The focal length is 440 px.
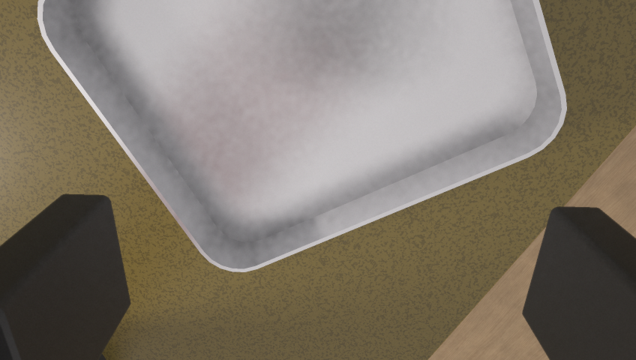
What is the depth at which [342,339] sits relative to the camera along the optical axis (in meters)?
0.281

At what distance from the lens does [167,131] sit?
221mm

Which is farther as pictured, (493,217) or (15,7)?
(493,217)

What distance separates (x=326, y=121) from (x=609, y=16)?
13.4 centimetres

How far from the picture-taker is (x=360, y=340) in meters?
0.281

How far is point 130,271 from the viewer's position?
0.264 m

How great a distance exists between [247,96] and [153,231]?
0.101 m

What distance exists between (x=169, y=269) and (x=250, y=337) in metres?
0.069

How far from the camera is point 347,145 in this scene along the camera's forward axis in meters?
0.221

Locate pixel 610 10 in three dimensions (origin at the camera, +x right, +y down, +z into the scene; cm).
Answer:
(12.9, -7.5, 19.2)

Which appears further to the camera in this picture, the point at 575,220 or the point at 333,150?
the point at 333,150

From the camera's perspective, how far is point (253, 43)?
0.201 metres

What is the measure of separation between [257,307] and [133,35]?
16.9 centimetres

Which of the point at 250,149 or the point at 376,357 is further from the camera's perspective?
the point at 376,357

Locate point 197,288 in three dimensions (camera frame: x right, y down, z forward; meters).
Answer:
(-0.074, 0.067, 0.268)

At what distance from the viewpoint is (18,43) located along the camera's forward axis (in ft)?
0.684

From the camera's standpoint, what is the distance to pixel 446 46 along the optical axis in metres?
0.198
